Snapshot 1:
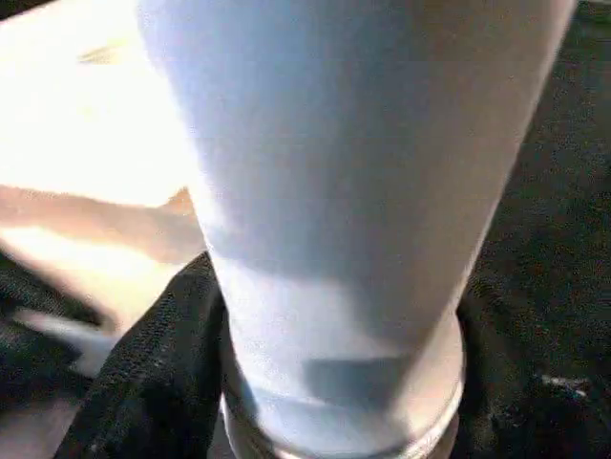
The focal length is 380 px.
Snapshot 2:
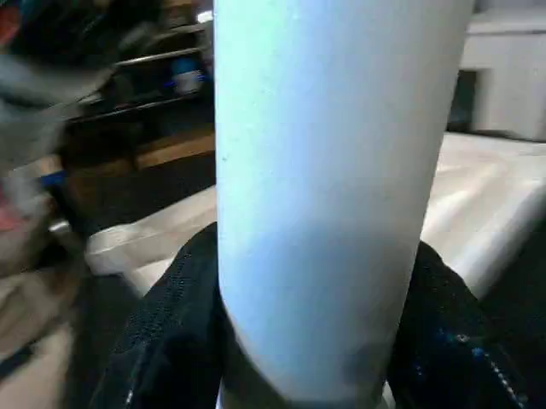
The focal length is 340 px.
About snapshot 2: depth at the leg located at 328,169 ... 5cm
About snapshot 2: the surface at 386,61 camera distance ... 5cm
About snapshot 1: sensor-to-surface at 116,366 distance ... 6cm
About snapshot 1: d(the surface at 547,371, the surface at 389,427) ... 3cm
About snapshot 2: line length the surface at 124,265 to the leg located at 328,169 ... 38cm
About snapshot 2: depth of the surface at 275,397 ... 7cm
